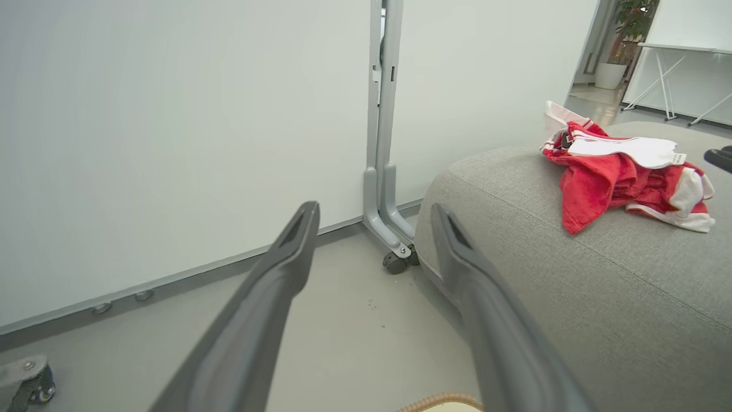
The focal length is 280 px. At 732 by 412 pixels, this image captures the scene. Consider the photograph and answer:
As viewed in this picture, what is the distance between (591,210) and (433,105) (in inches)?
22.28

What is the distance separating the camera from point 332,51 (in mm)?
616

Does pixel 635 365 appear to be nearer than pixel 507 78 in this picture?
Yes

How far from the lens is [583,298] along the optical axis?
377 millimetres

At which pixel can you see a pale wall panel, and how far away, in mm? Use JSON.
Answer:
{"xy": [171, 114], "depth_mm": 513}

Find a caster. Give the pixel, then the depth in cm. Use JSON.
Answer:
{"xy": [394, 261], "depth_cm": 77.8}

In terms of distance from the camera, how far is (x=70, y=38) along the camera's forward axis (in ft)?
1.28

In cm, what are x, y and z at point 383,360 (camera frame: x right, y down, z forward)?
(3.7, 30.3, 58.9)

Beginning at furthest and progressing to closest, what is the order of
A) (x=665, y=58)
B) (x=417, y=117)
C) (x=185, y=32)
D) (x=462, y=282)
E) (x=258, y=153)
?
(x=665, y=58) > (x=417, y=117) > (x=258, y=153) > (x=185, y=32) > (x=462, y=282)

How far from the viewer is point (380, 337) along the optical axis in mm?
635

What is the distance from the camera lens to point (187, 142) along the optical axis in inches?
21.59

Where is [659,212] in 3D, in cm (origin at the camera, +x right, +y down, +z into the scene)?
(42.1, -1.0, 37.7)

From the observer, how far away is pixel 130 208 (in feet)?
1.79

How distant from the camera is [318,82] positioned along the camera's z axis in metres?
0.63

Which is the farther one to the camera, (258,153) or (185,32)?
(258,153)

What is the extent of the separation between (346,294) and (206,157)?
1.520 ft

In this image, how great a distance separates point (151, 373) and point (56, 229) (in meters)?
0.33

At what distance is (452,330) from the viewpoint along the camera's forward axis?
2.149 ft

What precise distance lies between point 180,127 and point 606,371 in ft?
2.65
